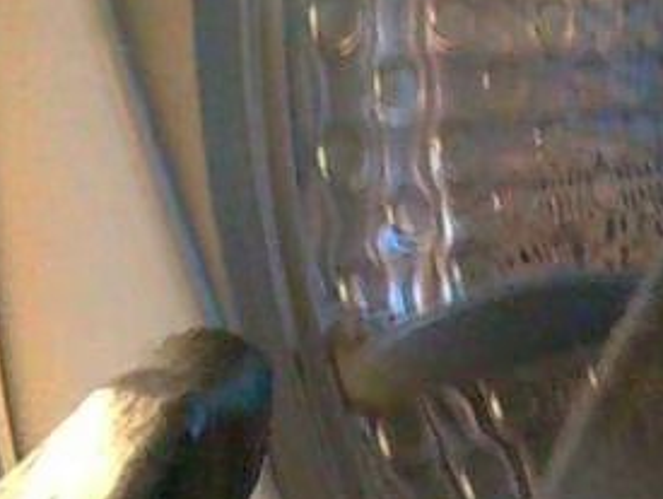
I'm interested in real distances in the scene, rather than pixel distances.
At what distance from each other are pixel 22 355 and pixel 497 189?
0.259 meters

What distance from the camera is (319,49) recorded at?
0.361 metres

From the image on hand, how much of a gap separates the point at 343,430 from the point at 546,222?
188 mm

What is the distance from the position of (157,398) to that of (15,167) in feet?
0.656

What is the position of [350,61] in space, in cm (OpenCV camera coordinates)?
(0.8, -7.3, 37.8)

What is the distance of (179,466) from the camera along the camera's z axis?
0.241 ft

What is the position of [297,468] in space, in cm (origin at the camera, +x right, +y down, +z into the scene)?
(-1.1, 7.4, 33.3)

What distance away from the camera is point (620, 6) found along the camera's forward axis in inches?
20.24

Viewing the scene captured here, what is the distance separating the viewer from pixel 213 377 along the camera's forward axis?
0.279ft

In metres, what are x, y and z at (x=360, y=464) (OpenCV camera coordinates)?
(0.011, 0.076, 0.346)

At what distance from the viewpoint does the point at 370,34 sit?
38.5cm

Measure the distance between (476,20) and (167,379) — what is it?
0.384 metres

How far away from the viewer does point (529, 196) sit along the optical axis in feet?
1.566

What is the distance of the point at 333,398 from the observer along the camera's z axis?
34.6cm

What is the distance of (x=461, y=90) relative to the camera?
17.29 inches

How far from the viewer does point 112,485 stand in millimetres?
68
